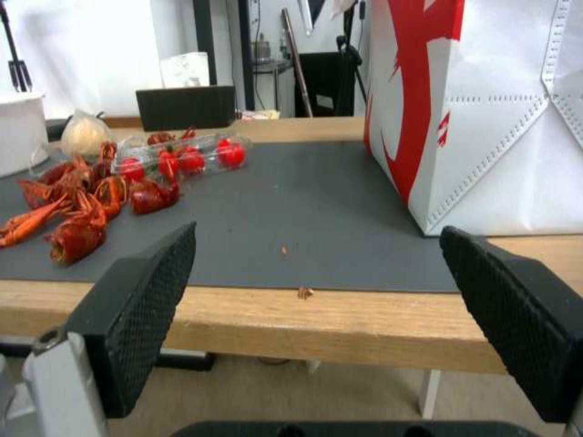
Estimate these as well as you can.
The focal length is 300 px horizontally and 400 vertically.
In camera coordinates, pixel <174, 261> has a depth of 9.9 cm.
The scene depth at pixel <357, 171> is 44.3 cm.
In this image, the depth of pixel <281, 332> is roughly 20.8 cm.
